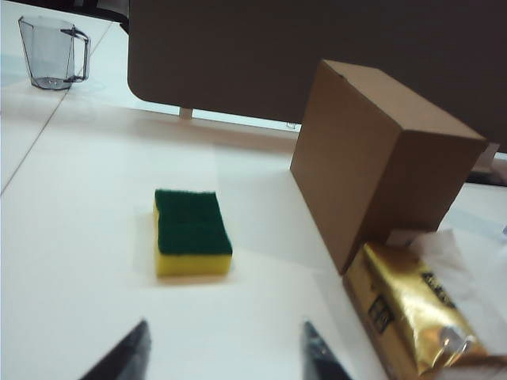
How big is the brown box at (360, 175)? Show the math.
Actual size ≈ 20.2 cm
Edge pixels: (323, 238), (411, 91)
Size in the image = sqrt((411 - 323)^2 + (238 - 91)^2) = 171 px
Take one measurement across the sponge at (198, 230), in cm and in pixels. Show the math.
Actual size ≈ 6.9 cm
Edge pixels: (155, 232), (225, 230)
Size in the image = sqrt((225 - 155)^2 + (232 - 230)^2) = 70 px
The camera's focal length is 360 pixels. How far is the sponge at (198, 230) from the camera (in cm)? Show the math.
Distance = focal length * actual size / size in the image = 360 * 6.9 / 70 = 35.5 cm
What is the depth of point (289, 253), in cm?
40.7
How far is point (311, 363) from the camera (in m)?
0.085
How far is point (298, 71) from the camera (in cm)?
63.6
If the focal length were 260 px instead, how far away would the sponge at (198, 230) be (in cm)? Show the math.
Distance = focal length * actual size / size in the image = 260 * 6.9 / 70 = 25.6 cm
